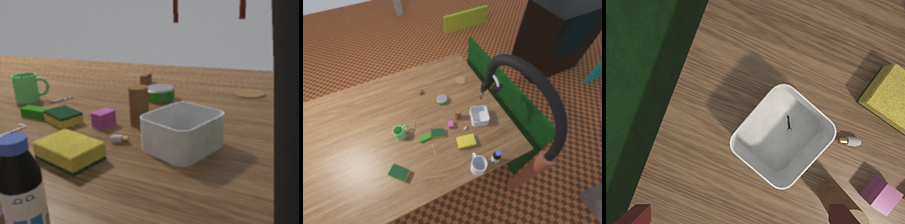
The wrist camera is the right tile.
Input: Say how far the bolt near 789,124 is from the cylinder near 838,196.
1. 0.13 m 2. 0.09 m
Output: 1
Input: Please report the distance between the lens and the bin near 779,144.
1. 0.23 m 2. 0.33 m 3. 0.46 m 4. 0.17 m
Output: 2
Input: How far is the block near 881,195 from where the picture was taken?
1. 0.13 m 2. 0.30 m 3. 0.20 m 4. 0.45 m
Output: 2
Input: Give the depth of the cylinder near 838,196 relative to the camera.
1. 0.28 m 2. 0.17 m
Output: 1
